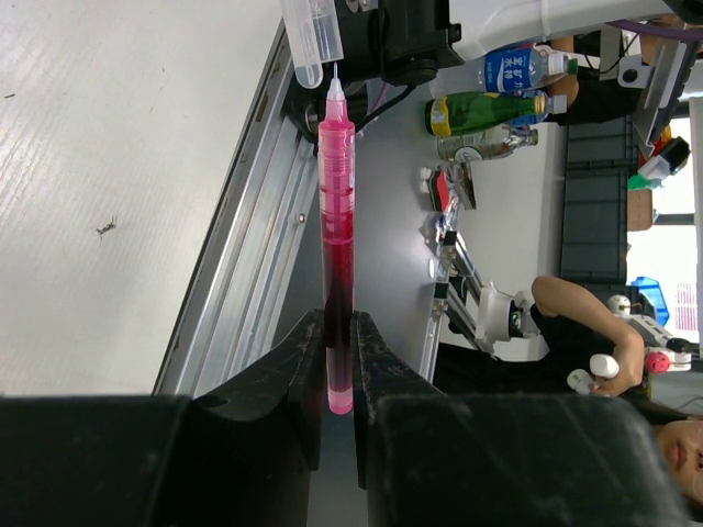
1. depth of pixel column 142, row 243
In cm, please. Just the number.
28
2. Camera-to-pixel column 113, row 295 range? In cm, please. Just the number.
26
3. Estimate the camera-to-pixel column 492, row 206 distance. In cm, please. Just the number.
251
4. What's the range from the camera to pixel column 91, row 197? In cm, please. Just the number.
25
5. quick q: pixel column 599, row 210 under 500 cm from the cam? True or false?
True.
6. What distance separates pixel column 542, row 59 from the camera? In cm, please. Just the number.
66
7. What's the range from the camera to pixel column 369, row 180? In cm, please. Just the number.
56
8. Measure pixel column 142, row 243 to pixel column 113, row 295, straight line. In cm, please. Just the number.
4
